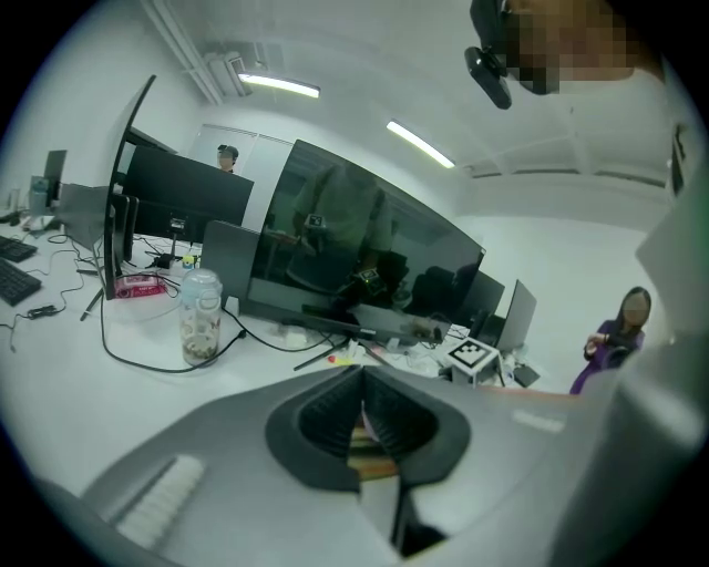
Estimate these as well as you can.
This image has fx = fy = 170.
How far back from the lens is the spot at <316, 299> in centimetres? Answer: ~37.4 centimeters
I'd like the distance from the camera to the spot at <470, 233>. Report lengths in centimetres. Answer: ~287.9 centimeters
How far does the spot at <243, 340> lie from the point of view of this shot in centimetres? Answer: ~35.8 centimeters
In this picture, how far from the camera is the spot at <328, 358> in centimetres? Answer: ~42.1 centimeters
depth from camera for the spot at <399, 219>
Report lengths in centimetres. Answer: ~36.9 centimeters
